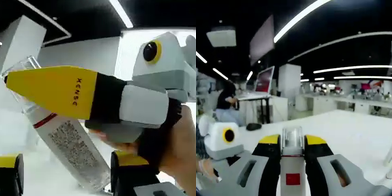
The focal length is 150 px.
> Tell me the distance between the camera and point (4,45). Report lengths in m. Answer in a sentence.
The photo places point (4,45) at a depth of 2.51m.
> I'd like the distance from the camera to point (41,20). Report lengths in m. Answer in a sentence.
The distance between the lens and point (41,20) is 2.77m.
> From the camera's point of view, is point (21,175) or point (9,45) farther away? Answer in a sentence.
Of the pair point (9,45) and point (21,175), the one farther out is point (9,45).
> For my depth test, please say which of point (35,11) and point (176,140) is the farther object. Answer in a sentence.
Of point (35,11) and point (176,140), the one sitting further away is point (35,11).
